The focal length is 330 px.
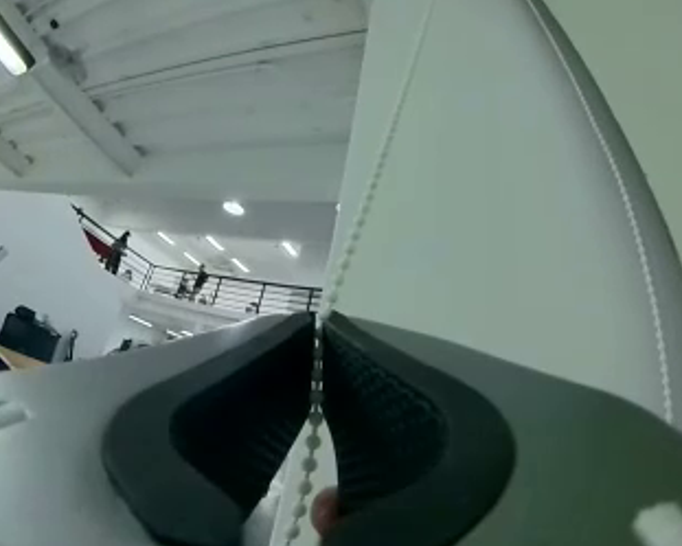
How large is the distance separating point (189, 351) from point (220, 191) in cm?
189.1

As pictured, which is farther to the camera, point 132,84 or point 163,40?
point 132,84

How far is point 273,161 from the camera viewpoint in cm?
168.8

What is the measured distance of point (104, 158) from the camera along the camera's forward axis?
197.6 centimetres

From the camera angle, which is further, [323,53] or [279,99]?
[279,99]

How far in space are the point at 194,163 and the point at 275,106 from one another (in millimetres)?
729

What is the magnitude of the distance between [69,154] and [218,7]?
214.4cm

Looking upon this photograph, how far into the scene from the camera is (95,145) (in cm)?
166.0

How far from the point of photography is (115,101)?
1.497 meters

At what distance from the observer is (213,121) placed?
155.8 centimetres

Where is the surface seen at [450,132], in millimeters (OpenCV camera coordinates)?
(91, -110, 245)

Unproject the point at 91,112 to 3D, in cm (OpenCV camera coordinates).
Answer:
(-152.2, -85.6, 152.1)

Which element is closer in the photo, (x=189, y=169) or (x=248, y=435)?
(x=248, y=435)

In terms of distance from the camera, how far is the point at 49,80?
47.41 inches

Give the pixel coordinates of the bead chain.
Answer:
[371,183]

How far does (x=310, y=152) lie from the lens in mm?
1641

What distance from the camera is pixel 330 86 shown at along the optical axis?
1251 millimetres

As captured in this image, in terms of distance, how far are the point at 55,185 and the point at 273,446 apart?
3.219 metres
